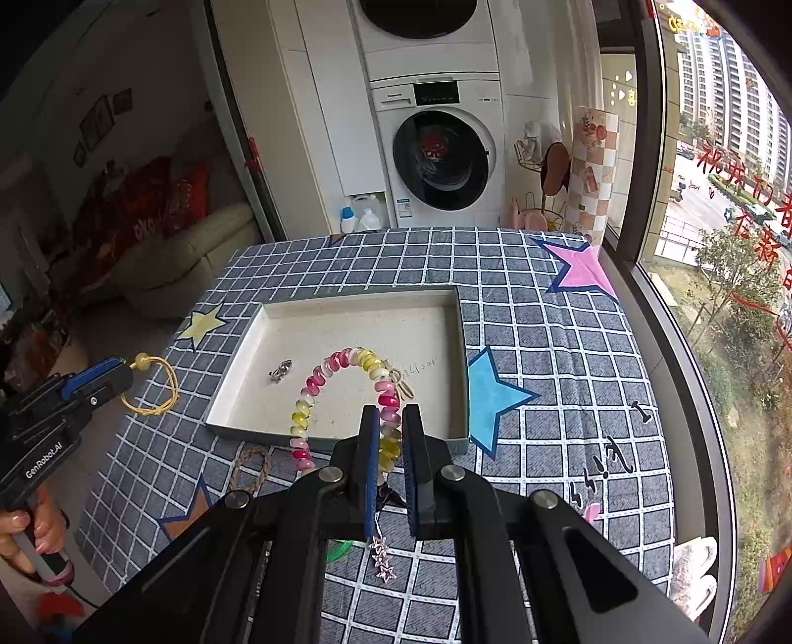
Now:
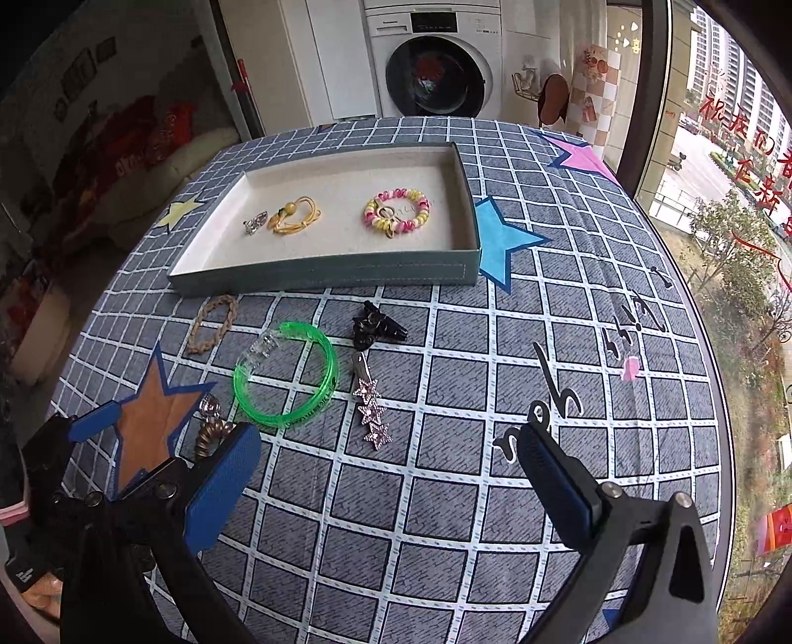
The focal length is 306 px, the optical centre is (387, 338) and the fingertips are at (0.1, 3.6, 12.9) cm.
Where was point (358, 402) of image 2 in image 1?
[372, 552]
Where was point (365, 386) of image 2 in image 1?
[377, 541]
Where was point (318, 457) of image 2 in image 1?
[344, 585]
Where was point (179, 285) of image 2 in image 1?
[216, 430]
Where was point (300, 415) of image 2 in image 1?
[331, 556]
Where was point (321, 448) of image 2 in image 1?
[346, 579]
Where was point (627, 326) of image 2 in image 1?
[595, 476]
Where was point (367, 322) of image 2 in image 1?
[378, 494]
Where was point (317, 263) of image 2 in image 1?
[335, 441]
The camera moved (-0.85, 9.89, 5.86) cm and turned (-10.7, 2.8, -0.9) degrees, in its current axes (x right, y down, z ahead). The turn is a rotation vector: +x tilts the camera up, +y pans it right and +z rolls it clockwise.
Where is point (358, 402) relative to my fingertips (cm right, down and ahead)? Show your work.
Match in image 1: (372, 552)
Lens distortion: too large to triangulate
Depth: about 18.9 cm
Right of the camera = (x - centre x) * depth / focal length = (358 - 387) * 18.9 / 306 = -1.8 cm
Down from the camera = (y - centre y) * depth / focal length = (402 - 338) * 18.9 / 306 = 4.0 cm
Offset = (right, down, depth) - fingertips = (-1.8, 4.0, 18.9) - (0.1, 3.6, 12.9) = (-1.9, 0.4, 6.0) cm
Between the fingers? no
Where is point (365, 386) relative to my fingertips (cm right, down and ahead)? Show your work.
Match in image 1: (377, 541)
Lens distortion: too large to triangulate
Depth: about 18.5 cm
Right of the camera = (x - centre x) * depth / focal length = (365 - 387) * 18.5 / 306 = -1.3 cm
Down from the camera = (y - centre y) * depth / focal length = (386 - 338) * 18.5 / 306 = 2.9 cm
Offset = (right, down, depth) - fingertips = (-1.3, 2.9, 18.5) - (0.1, 3.6, 12.9) = (-1.4, -0.7, 5.6) cm
Between the fingers? no
